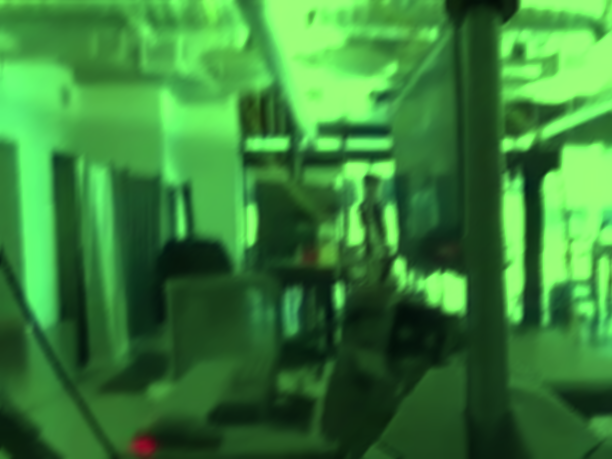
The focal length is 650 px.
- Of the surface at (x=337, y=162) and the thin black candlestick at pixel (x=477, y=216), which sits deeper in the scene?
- the surface at (x=337, y=162)
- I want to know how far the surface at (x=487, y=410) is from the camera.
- 0.08 meters
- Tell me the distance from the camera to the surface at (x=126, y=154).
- 5.20 meters
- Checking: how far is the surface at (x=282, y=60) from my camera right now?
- 4.68 meters
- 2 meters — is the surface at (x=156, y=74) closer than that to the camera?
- no
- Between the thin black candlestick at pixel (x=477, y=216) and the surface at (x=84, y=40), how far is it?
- 5.32 meters
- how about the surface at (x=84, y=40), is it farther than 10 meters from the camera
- no
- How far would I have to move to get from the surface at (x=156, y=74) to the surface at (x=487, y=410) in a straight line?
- 5.38 meters
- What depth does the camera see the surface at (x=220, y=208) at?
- 5.02 meters
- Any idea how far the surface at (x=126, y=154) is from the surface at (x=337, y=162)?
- 1.62 meters
